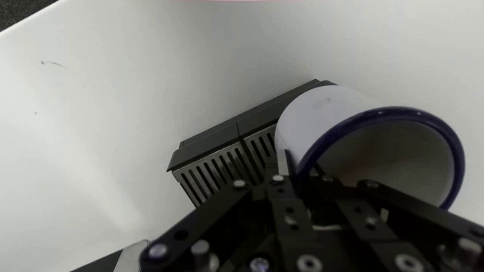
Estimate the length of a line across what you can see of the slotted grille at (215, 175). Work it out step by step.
Actual size ≈ 6.4 cm
Endpoints: (184, 190), (248, 161)
Size in pixels = √((248 - 184)² + (190 - 161)²) = 70 px
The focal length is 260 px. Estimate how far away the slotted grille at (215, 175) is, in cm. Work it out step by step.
Depth = focal length · actual size / size in pixels = 260 · 6.4 / 70 = 23.8 cm
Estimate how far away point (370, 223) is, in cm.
8.7
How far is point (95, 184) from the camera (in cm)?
31.0
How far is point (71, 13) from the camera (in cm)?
24.5
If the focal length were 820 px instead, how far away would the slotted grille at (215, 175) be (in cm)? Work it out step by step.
Depth = focal length · actual size / size in pixels = 820 · 6.4 / 70 = 75.0 cm
